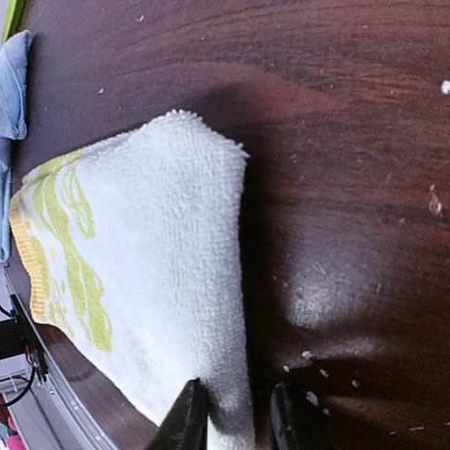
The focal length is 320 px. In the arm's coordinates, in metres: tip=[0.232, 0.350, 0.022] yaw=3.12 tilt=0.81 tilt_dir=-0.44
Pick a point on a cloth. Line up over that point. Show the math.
Cloth: pixel (126, 220)
Going straight down, the gripper lands at: (238, 393)
Gap right in the image ≈ -0.036 m
Gap up in the image ≈ 0.054 m
Image right, in the arm's axes = (cos(yaw), sin(yaw)) = (cos(3.12), sin(3.12)) = (-1.000, 0.022)
Image up, in the arm's axes = (-sin(yaw), cos(yaw)) = (-0.022, -1.000)
Move = gap right × image right + gap up × image up = -0.036 × (-1.000, 0.022) + 0.054 × (-0.022, -1.000) = (0.035, -0.055) m
New position = tip + move = (0.232, 0.350) + (0.035, -0.055) = (0.267, 0.295) m
Distance to move = √(0.035² + (-0.055)²) = 0.065 m
Lined up before the move (within 0.02 m)? 0.065 ≥ 0.02, so no
